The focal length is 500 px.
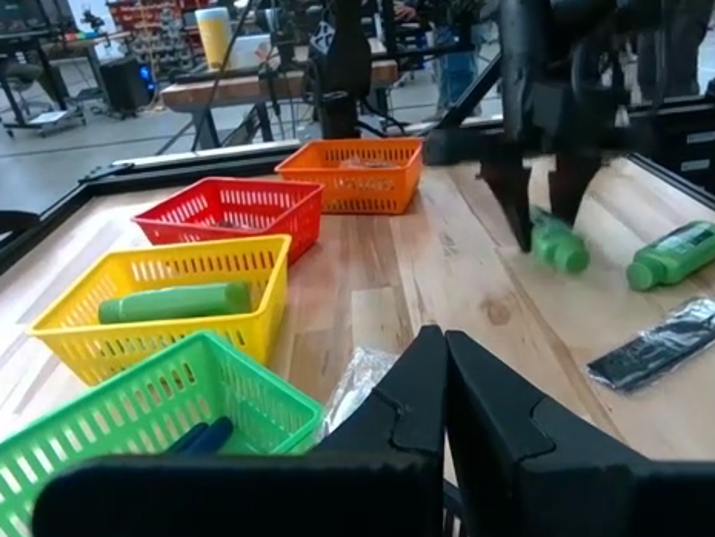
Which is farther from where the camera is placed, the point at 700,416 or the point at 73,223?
the point at 73,223

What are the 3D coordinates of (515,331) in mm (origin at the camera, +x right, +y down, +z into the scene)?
(129, 51, 394)

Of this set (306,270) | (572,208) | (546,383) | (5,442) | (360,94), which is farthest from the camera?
(360,94)

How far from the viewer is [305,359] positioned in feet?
1.348

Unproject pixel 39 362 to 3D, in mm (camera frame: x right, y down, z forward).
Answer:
(-286, 85, 469)

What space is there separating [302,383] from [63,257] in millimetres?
458

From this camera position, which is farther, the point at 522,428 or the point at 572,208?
the point at 572,208

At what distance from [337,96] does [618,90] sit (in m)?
0.409

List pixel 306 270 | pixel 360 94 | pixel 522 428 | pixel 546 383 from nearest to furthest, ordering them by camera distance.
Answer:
pixel 522 428 < pixel 546 383 < pixel 306 270 < pixel 360 94

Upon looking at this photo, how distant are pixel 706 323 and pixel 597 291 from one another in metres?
0.089

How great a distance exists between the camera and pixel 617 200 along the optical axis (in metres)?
0.589

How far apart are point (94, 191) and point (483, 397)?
3.155ft

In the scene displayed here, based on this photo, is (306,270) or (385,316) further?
(306,270)

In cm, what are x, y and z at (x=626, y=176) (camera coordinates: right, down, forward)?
(36.9, -12.7, 65.5)

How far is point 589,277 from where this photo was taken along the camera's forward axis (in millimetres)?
450

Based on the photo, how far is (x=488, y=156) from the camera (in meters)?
0.395

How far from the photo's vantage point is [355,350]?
1.352 ft

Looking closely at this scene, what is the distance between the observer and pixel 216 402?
34.7cm

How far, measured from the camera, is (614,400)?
0.312 meters

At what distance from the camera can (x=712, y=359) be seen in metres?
0.330

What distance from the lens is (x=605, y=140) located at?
363 millimetres

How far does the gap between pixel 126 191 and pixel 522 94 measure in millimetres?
741

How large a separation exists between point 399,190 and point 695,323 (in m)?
0.364
